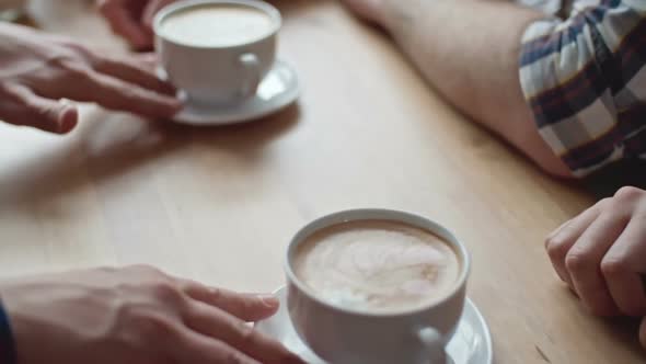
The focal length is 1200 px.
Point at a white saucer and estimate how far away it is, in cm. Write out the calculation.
Pixel: (249, 109)
Opposite edges: (174, 121), (299, 84)
Span in pixels = sqrt((299 - 174)^2 + (121 - 84)^2) = 130 px
Real span: about 10.5 cm
Distance from the camera = focal length * real span / span in pixels = 1200 * 10.5 / 130 = 96.9 cm
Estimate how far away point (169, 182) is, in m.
0.875
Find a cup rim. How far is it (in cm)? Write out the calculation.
Pixel: (387, 217)
Opposite edges: (288, 248), (470, 259)
Span in pixels = sqrt((470 - 288)^2 + (259 - 248)^2) = 182 px
Real span: about 11.0 cm
Distance from the camera = focal length * real span / span in pixels = 1200 * 11.0 / 182 = 72.5 cm
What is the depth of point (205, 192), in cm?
86.4
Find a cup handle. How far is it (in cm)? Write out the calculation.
Pixel: (252, 74)
Opposite edges: (250, 53), (251, 97)
Span in pixels = sqrt((251 - 250)^2 + (97 - 53)^2) = 44 px
Real span: about 3.4 cm
Distance from the camera = focal length * real span / span in pixels = 1200 * 3.4 / 44 = 92.7 cm
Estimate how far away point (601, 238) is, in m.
0.741
